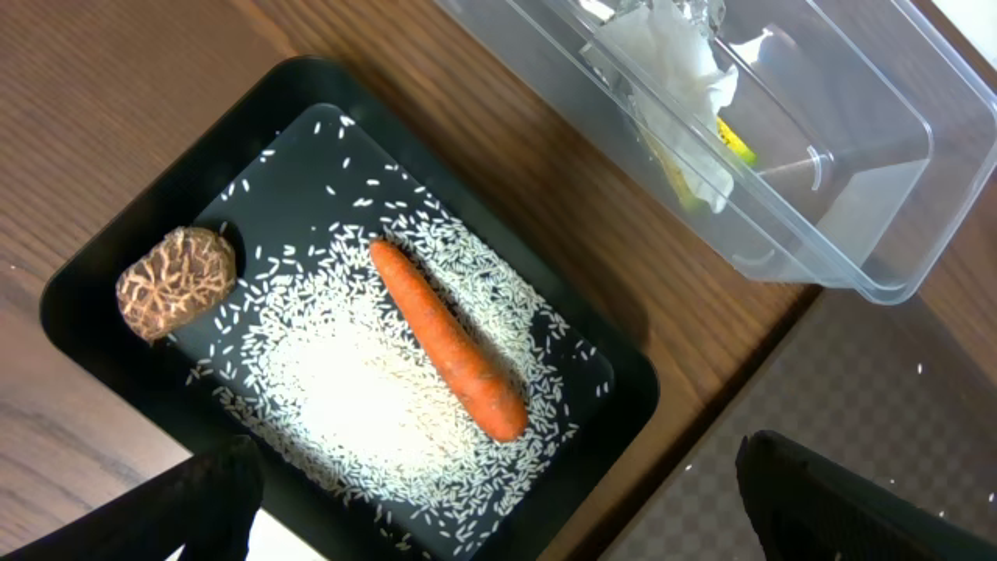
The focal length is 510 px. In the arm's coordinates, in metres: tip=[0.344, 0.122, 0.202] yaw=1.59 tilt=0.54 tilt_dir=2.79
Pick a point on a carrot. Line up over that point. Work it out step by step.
Carrot: at (479, 384)
Going straight down, the gripper lands at: (425, 355)
Gap right in the image ≈ 0.029 m
Gap up in the image ≈ -0.016 m
Image right, in the arm's axes = (cos(yaw), sin(yaw)) = (cos(1.59), sin(1.59)) = (-0.019, 1.000)
Image up, in the arm's axes = (-sin(yaw), cos(yaw)) = (-1.000, -0.019)
Move = gap right × image right + gap up × image up = 0.029 × (-0.019, 1.000) + (-0.016) × (-1.000, -0.019) = (0.015, 0.029) m
New position = tip + move = (0.344, 0.122) + (0.015, 0.029) = (0.359, 0.151) m
Length of the move = √(0.015² + 0.029²) = 0.033 m
Already lined up (within 0.02 m)? 0.033 ≥ 0.02, so no
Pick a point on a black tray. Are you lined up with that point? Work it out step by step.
Black tray: at (136, 366)
Going straight down, the gripper lands at: (425, 355)
Gap right in the image ≈ -0.151 m
Gap up in the image ≈ -0.007 m
Image right, in the arm's axes = (cos(yaw), sin(yaw)) = (cos(1.59), sin(1.59)) = (-0.019, 1.000)
Image up, in the arm's axes = (-sin(yaw), cos(yaw)) = (-1.000, -0.019)
Move = gap right × image right + gap up × image up = -0.151 × (-0.019, 1.000) + (-0.007) × (-1.000, -0.019) = (0.010, -0.151) m
New position = tip + move = (0.344, 0.122) + (0.010, -0.151) = (0.354, -0.029) m
Length of the move = √(0.010² + (-0.151)²) = 0.151 m
Lined up (within 0.02 m)? 0.151 ≥ 0.02, so no
